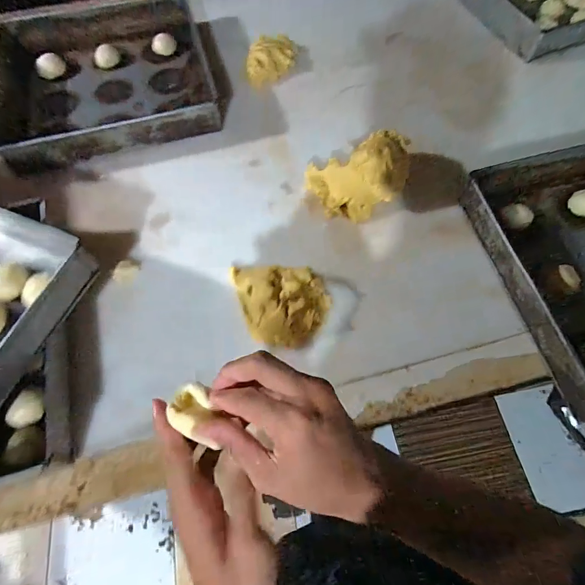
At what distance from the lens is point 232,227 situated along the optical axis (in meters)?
0.72

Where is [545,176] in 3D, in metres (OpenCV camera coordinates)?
(0.433, -0.199, 0.644)

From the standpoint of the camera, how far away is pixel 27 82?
0.84 meters

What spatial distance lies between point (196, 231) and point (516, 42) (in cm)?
84.3

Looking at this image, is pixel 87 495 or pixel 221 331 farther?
pixel 221 331

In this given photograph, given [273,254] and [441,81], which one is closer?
[273,254]

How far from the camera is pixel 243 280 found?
1.930 ft

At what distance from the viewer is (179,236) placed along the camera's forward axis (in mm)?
704

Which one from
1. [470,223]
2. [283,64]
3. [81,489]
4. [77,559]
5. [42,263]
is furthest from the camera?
[77,559]

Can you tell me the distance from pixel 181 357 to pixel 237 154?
1.307 feet

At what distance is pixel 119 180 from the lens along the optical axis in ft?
2.35

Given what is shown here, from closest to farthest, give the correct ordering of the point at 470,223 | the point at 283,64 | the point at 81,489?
1. the point at 81,489
2. the point at 470,223
3. the point at 283,64

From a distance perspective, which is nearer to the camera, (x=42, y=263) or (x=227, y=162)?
(x=42, y=263)

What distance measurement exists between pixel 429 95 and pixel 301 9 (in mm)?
746

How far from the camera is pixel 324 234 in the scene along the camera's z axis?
0.69 metres

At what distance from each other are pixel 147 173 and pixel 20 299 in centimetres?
32.9

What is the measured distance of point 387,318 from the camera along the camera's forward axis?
69.6 centimetres

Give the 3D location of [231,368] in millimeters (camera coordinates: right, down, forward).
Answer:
(-44, 55, 271)

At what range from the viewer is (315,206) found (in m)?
0.68

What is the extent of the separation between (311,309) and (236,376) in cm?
30.9

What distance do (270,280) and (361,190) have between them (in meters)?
0.23

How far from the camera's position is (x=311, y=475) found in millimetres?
242

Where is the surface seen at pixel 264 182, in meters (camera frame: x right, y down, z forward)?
(-0.054, -0.213, 0.727)
